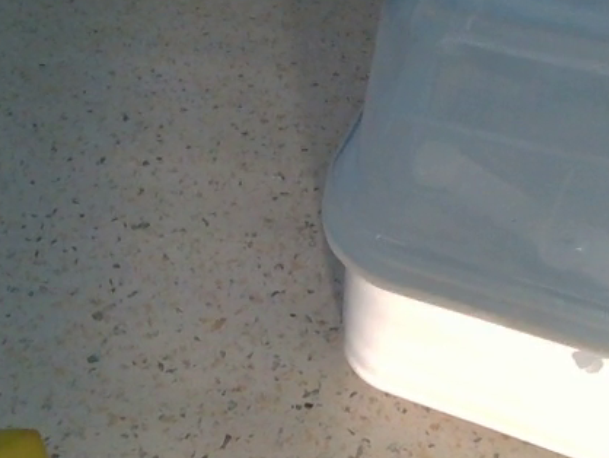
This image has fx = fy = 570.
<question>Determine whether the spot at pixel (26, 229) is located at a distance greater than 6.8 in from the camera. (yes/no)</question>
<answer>Yes</answer>
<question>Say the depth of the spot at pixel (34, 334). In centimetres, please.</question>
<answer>I'd say 19.7 cm.</answer>
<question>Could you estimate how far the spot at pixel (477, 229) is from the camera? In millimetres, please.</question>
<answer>Roughly 127 mm.</answer>
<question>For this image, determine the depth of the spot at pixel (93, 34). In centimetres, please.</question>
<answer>The camera is 33.4 cm from the spot at pixel (93, 34).</answer>
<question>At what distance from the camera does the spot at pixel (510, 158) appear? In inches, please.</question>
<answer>About 4.8 in.</answer>
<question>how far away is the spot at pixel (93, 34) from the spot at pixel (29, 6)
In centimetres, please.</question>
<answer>approx 5.7 cm</answer>
